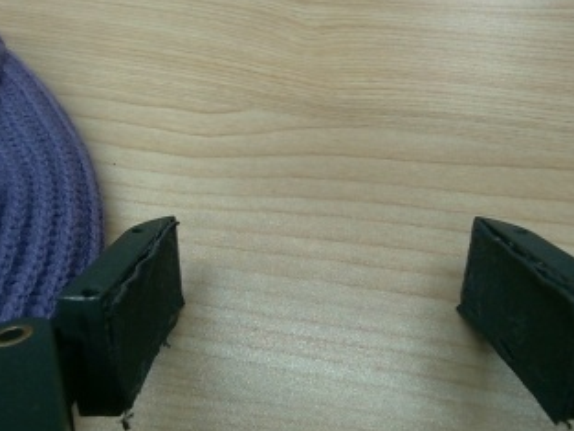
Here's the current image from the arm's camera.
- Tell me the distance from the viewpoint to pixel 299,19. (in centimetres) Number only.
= 15.7
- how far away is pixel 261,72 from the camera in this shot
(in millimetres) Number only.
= 144
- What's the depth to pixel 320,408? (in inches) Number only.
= 3.5
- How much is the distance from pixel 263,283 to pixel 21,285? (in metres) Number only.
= 0.062
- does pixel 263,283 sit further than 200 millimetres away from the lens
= No
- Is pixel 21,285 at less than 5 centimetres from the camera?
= No
